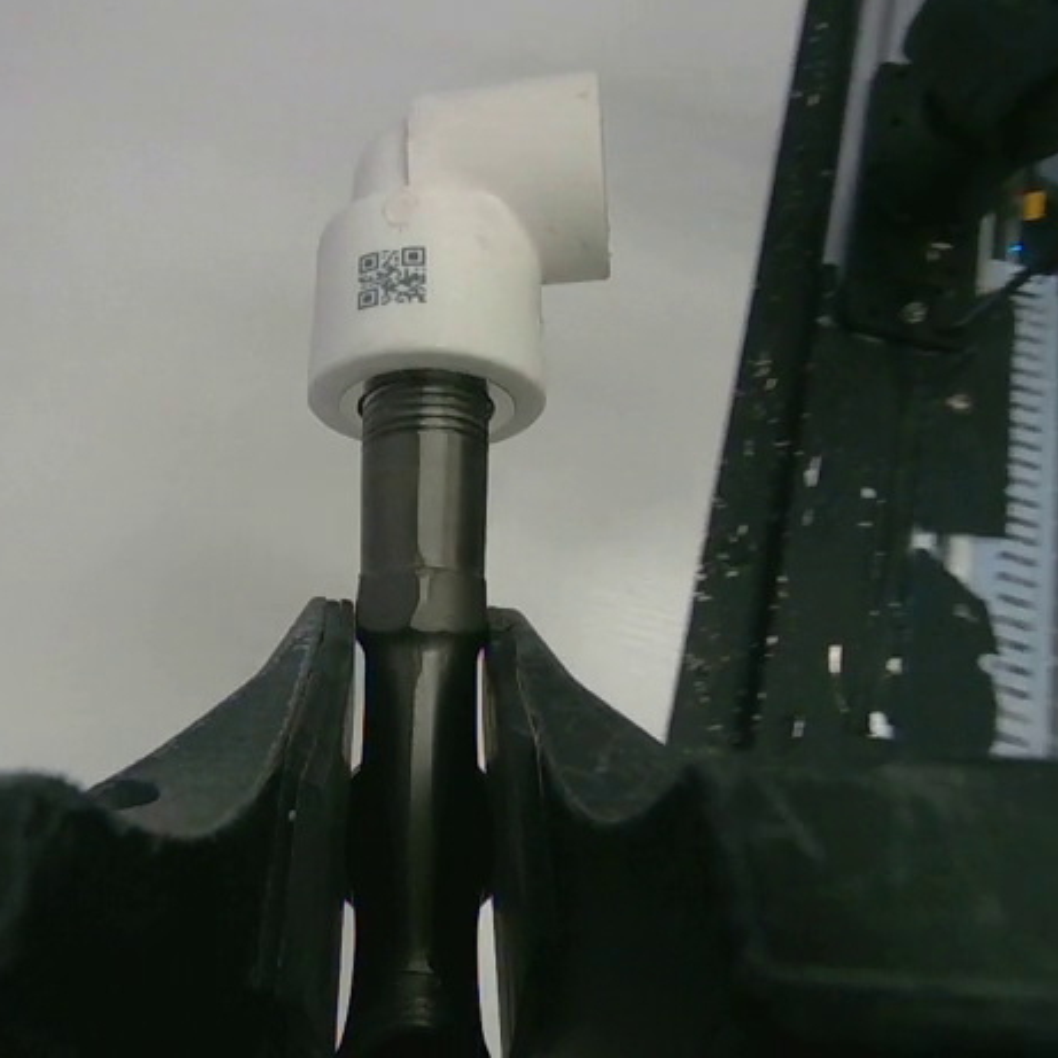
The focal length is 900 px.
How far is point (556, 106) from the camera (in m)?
0.137
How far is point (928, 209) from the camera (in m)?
0.477
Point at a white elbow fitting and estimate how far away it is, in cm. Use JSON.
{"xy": [478, 209], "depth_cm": 13.5}
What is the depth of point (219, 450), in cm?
44.0
